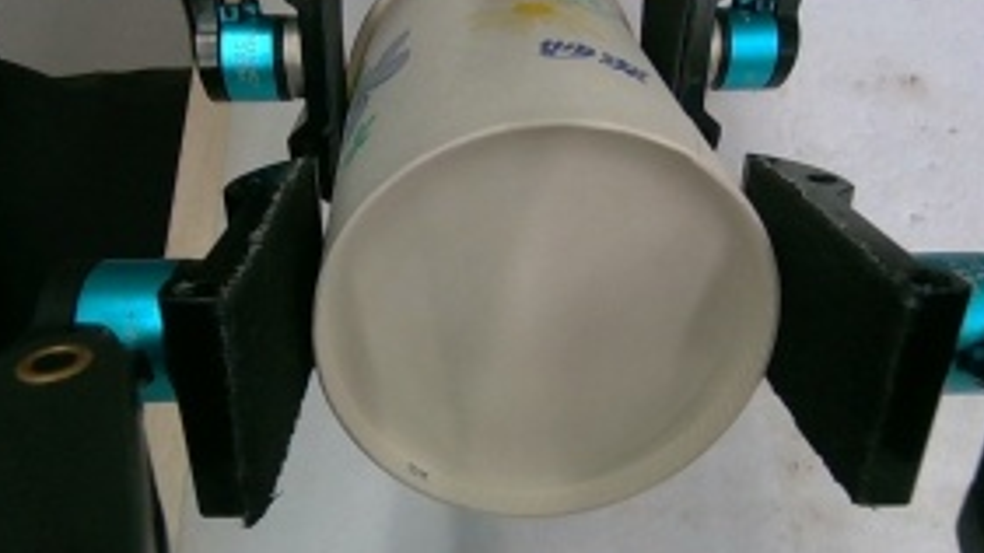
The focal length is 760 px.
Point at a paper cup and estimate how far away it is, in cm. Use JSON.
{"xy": [548, 292], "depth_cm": 8.2}
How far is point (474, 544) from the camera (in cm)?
17.2
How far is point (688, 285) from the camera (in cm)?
8.3
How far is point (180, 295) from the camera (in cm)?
7.4
